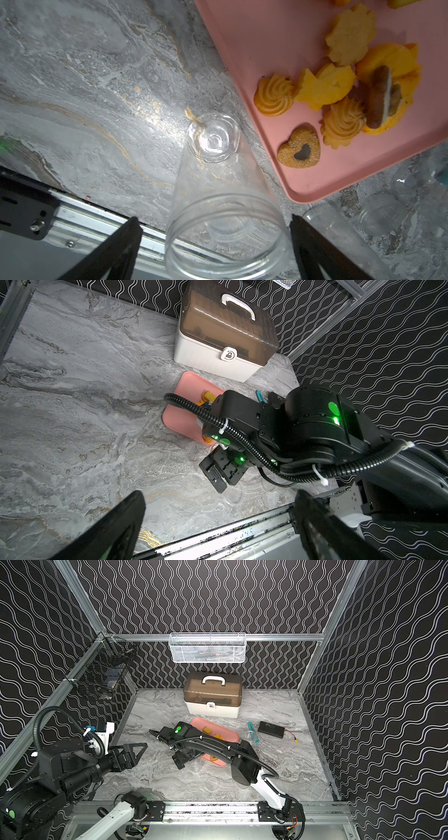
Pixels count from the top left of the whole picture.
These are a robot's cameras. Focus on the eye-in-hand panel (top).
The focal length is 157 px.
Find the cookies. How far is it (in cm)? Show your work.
Pixel: (339, 92)
Edges: (295, 94), (355, 78)
Apparent size = √((355 − 295)² + (94 − 78)²) = 62 px
Real size ≈ 5.7 cm
Distance from the camera = focal length × real size / apparent size = 157 × 5.7 / 62 = 14.4 cm
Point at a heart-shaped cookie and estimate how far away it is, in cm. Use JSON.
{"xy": [299, 151], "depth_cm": 18.1}
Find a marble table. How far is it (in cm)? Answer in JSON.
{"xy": [85, 85], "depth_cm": 15.0}
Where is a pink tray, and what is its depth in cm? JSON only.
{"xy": [267, 36], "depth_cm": 14.2}
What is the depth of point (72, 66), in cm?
14.4
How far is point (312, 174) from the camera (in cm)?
21.0
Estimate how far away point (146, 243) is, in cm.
23.9
